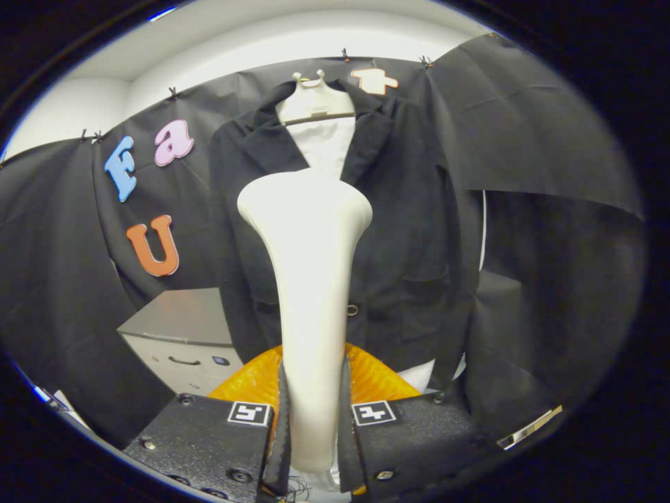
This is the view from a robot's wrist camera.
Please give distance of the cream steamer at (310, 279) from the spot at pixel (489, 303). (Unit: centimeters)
100 centimetres
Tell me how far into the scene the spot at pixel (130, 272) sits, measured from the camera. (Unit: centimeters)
77 centimetres
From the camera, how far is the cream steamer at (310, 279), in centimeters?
12 centimetres
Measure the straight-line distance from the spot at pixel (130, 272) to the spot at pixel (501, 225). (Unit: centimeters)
171 centimetres
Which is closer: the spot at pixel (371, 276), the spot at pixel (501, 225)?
the spot at pixel (371, 276)
